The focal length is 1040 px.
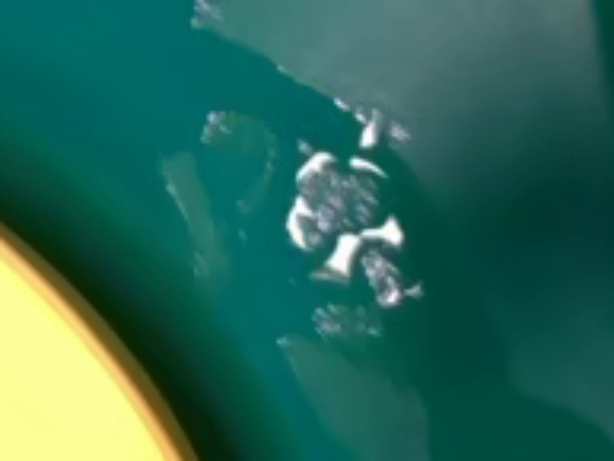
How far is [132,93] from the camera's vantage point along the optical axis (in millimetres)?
153

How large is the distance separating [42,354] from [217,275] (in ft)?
0.09

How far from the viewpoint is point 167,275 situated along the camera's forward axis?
0.507 feet

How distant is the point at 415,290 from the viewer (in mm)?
146

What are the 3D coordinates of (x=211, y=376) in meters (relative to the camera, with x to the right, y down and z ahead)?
(-0.013, 0.021, 0.155)

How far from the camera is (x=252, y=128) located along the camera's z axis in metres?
0.15

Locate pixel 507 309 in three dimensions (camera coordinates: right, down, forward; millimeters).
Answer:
(28, 11, 143)

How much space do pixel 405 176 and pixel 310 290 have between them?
0.02 metres

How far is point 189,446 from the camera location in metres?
0.16

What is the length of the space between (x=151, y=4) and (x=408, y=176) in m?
0.04

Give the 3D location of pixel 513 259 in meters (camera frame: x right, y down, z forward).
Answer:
(0.029, 0.004, 0.142)

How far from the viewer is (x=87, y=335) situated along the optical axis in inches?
6.10

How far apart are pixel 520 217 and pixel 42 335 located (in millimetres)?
69

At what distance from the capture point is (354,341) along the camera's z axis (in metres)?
0.15

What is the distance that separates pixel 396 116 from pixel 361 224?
0.02 meters

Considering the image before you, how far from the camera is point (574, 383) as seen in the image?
142 mm

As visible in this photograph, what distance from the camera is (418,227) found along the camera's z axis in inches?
5.70

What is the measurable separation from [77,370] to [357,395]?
39 millimetres
